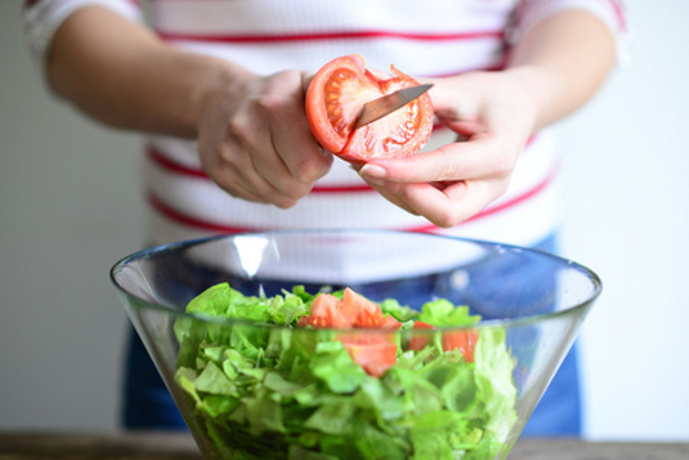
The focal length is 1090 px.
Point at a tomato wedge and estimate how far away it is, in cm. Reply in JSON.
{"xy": [347, 105], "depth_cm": 60.2}
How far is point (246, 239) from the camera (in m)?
0.710
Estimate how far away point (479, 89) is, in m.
0.674
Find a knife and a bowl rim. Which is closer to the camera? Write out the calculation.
Knife: at (389, 103), depth ≈ 58.9 cm
Bowl rim: at (358, 330), depth ≈ 50.7 cm
Depths: 50.7 < 58.9
Closer to the camera: bowl rim
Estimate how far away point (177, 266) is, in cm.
67.9
